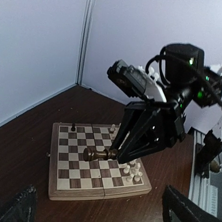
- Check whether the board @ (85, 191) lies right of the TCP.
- No
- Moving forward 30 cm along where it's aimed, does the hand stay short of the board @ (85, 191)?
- No
